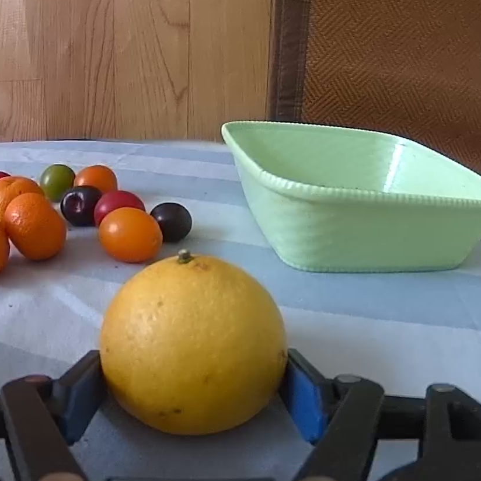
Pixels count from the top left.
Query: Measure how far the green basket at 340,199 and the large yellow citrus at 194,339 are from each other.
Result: 12.5 centimeters.
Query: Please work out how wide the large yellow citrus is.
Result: 5.2 centimeters.
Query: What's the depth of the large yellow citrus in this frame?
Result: 10.7 centimeters.
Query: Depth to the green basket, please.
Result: 19.8 centimeters.
